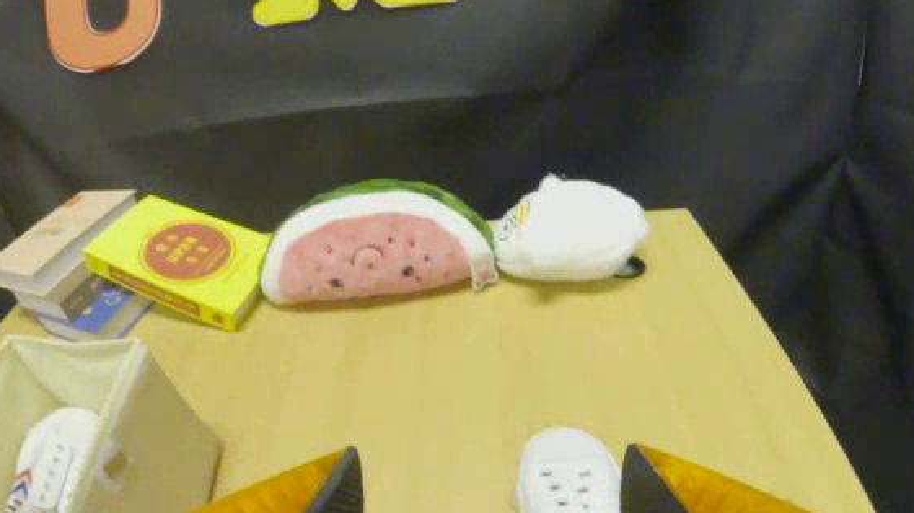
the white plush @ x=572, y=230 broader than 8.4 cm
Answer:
yes
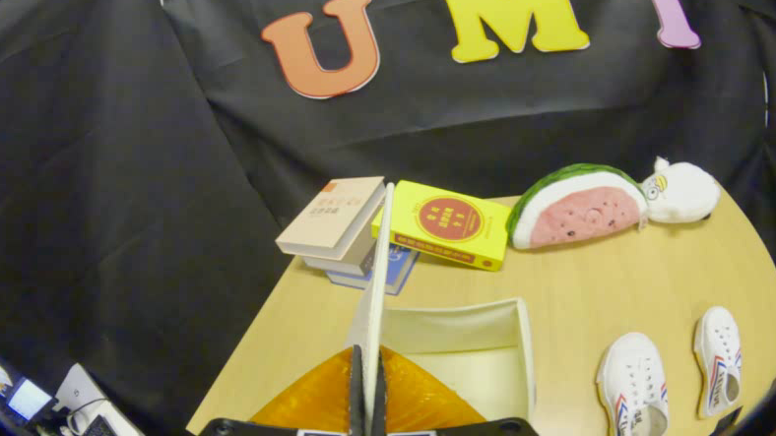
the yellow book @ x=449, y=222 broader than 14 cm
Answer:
yes
